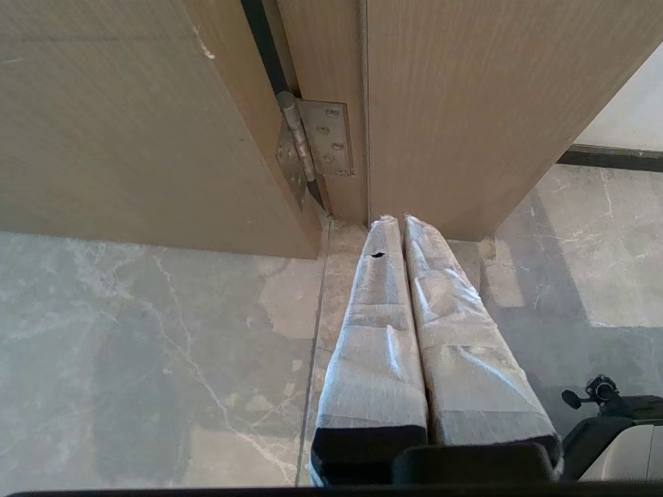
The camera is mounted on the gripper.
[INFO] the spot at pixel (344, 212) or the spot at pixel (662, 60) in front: the spot at pixel (662, 60)
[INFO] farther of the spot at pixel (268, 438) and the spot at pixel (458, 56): the spot at pixel (268, 438)
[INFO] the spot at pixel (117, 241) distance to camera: 0.715 m
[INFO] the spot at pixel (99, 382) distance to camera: 0.679 m
